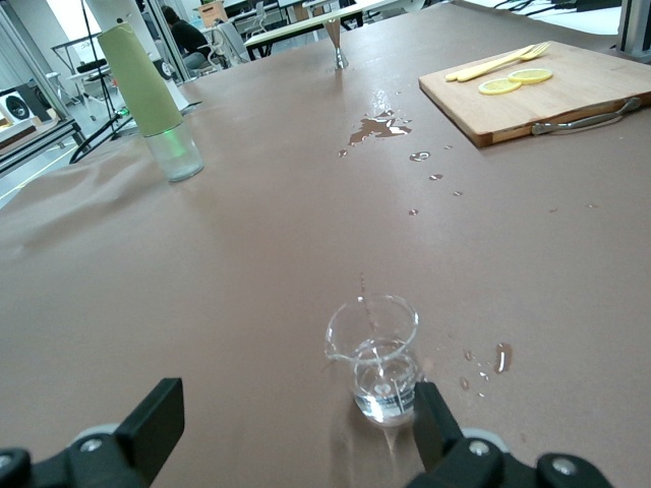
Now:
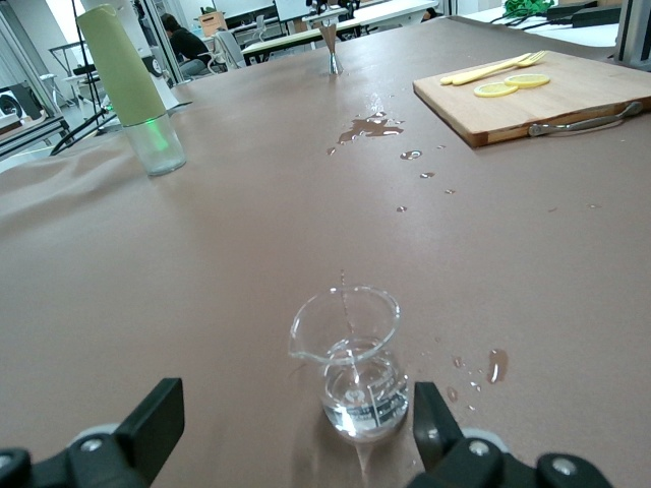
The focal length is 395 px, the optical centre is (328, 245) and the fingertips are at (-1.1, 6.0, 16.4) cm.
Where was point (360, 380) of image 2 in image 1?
[384, 374]
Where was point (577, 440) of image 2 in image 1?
[571, 419]
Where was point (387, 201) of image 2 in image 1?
[399, 204]
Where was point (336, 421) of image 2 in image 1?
[365, 409]
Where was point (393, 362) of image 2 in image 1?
[412, 358]
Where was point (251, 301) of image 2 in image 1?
[280, 305]
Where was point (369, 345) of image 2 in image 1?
[392, 344]
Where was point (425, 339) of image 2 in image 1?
[439, 335]
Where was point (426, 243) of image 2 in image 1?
[437, 245]
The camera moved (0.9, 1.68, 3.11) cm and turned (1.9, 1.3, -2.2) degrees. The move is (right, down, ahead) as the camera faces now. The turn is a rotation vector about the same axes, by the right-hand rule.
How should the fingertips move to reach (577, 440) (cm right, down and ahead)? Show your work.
In image 1: (571, 419)
Lens distortion: small, but the parallax is too slight for a reliable depth
Estimated depth ~ 16.6 cm
Right of the camera ~ 10.6 cm
Down from the camera ~ 8.3 cm
Offset = (right, down, depth) - fingertips = (10.6, 8.3, 16.6) - (-1.1, 6.0, 16.4) = (11.7, 2.3, 0.2) cm
Would closing now pinch that exact spot? no
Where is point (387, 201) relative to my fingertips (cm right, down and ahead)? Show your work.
In image 1: (399, 204)
Lens distortion: small
With the camera's turn undone = (399, 204) rotated by (-1.9, -1.3, 2.2) degrees = (391, 220)
Shift in y = 220 - 201 = 19 px
Pixels from centre = 220 - 245 = -25 px
Depth = (focal length * move down - pixels from centre * move ahead) / shift = (395 * 1.68 - (-25) * 3.11) / 19 = (663.6 - (-77.75)) / 19 = 741.35 / 19 = 39.0 cm
Right of the camera = (x - centre x) * depth / focal length = (387 - 328) * 39.0 / 395 = 5.8 cm
Down from the camera = (y - centre y) * depth / focal length = (201 - 245) * 39.0 / 395 = -4.3 cm
Offset = (right, down, depth) - fingertips = (5.8, -4.3, 39.0) - (-1.1, 6.0, 16.4) = (6.9, -10.3, 22.6) cm
Would closing now pinch that exact spot? no
